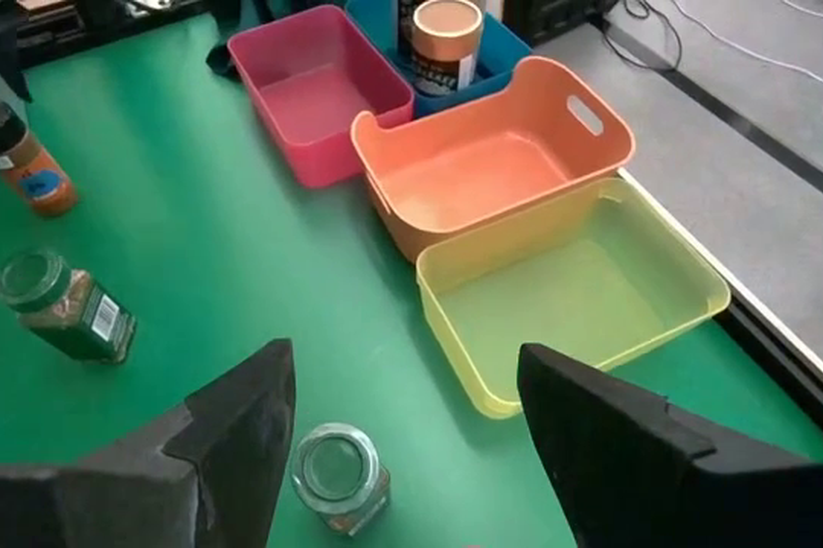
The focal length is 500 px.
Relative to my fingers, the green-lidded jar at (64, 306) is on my left.
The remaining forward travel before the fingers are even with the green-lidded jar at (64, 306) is 8 inches.
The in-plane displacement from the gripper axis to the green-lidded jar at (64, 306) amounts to 8 inches left and 3 inches down.
